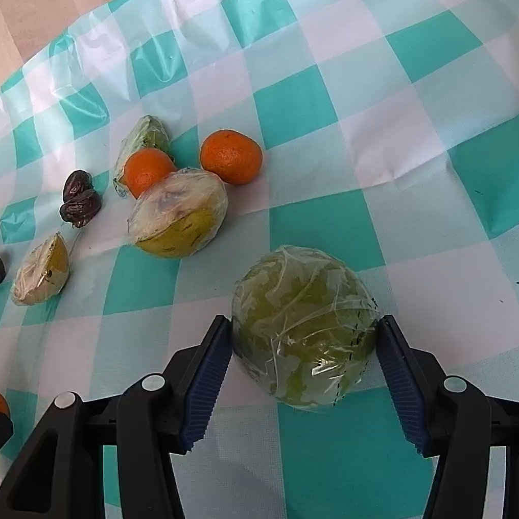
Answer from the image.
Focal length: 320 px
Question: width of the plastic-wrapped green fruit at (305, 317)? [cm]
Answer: 5.5

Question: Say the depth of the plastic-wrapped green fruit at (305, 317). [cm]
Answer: 9.6

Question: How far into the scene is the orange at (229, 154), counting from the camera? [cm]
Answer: 17.9

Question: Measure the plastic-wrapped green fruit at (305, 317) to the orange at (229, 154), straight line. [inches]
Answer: 4.8

